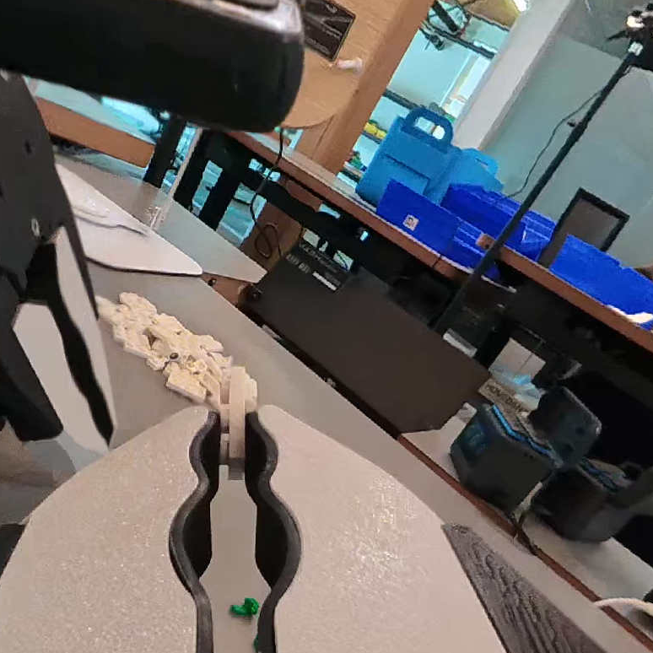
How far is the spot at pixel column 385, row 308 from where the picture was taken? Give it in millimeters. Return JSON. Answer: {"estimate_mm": 695}
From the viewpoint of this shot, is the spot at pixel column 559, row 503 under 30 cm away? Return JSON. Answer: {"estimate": false}
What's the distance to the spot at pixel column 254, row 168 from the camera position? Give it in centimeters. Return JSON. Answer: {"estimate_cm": 242.3}
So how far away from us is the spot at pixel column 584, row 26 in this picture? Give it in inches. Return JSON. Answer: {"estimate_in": 162.0}
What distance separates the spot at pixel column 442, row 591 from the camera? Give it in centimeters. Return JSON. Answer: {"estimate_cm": 8.2}
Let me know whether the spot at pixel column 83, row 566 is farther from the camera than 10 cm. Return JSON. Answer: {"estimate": false}
